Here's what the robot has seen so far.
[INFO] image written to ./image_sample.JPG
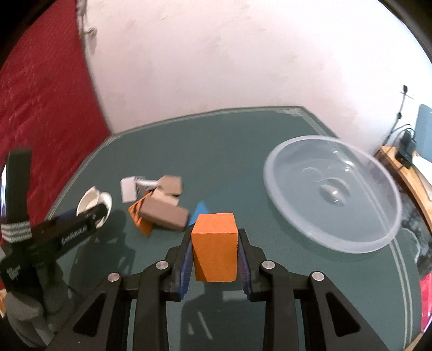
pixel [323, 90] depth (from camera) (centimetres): 41.7
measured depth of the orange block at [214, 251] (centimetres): 9.9
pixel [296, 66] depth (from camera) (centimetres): 38.5
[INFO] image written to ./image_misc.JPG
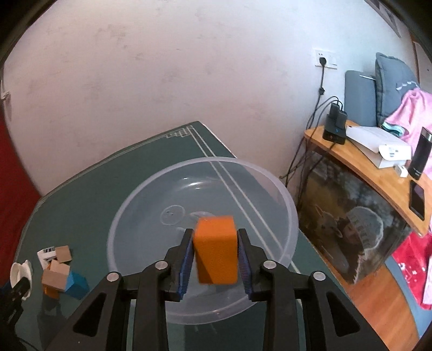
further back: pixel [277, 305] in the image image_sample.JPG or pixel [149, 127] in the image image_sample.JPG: pixel [149, 127] in the image image_sample.JPG
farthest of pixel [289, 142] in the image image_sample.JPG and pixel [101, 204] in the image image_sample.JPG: pixel [289, 142] in the image image_sample.JPG
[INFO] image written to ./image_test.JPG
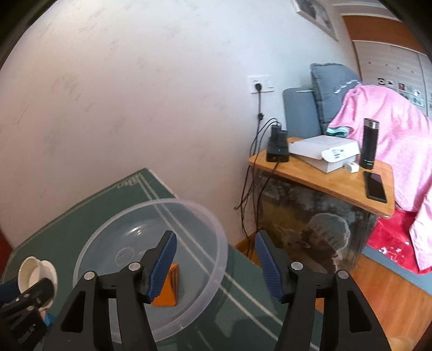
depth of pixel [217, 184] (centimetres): 72.3
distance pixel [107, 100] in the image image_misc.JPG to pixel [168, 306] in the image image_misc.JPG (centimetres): 55.4
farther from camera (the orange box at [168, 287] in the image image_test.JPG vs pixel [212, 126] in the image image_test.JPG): pixel [212, 126] in the image image_test.JPG
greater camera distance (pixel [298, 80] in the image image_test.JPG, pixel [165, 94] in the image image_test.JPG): pixel [298, 80] in the image image_test.JPG
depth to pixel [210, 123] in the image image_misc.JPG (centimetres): 52.9
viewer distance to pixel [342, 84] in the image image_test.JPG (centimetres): 61.6
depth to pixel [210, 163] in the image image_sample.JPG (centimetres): 30.0
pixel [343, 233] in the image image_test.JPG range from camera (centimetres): 47.4
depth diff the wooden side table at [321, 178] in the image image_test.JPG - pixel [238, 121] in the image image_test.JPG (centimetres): -21.2
